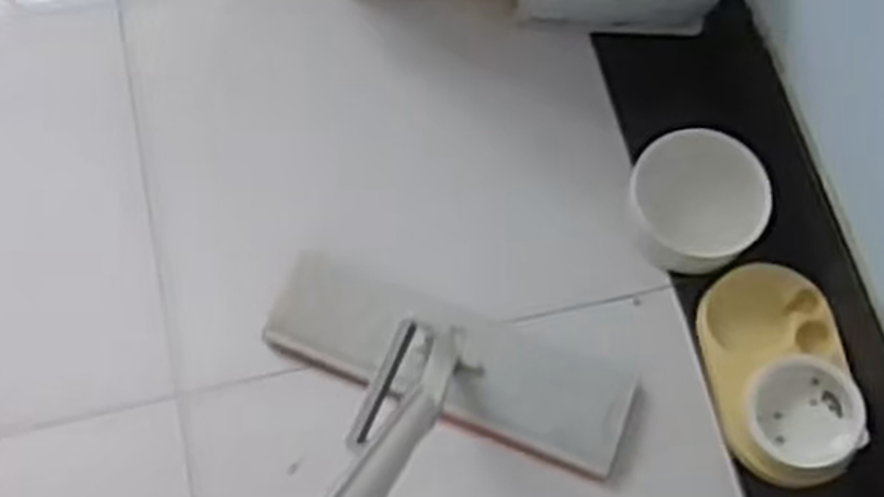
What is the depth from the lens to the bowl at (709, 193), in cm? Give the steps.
Edges: (699, 128), (699, 276)
Real size across the line of sight ≈ 18.2 cm
Apparent size = 276 - 128 = 148 px
Focal length ≈ 1120 px
Depth = focal length * real size / apparent size = 1120 * 18.2 / 148 = 137.7 cm
